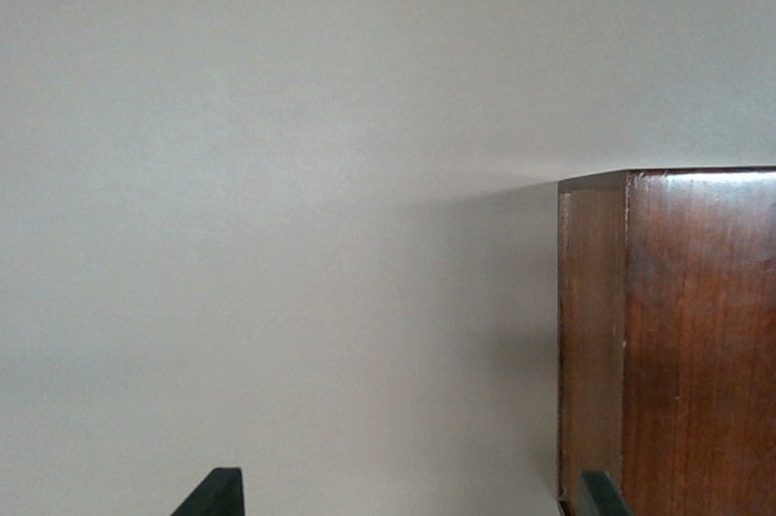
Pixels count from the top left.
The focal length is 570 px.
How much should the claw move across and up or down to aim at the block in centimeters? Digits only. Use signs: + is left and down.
[-20.2, -3.4]
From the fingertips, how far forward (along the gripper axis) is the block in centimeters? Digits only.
21.4
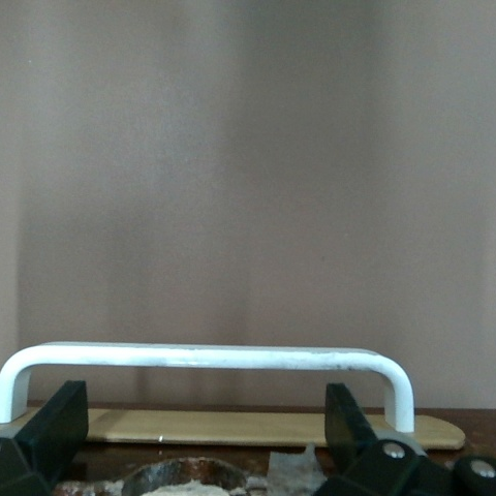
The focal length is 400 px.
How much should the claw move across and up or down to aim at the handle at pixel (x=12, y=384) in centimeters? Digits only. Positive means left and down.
[+8.3, -0.6]
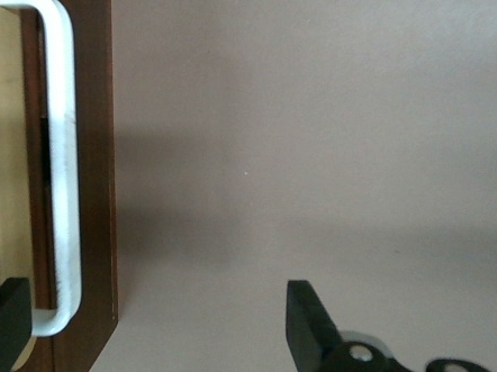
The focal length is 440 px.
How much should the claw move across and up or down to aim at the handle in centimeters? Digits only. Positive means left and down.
[+5.8, +3.3]
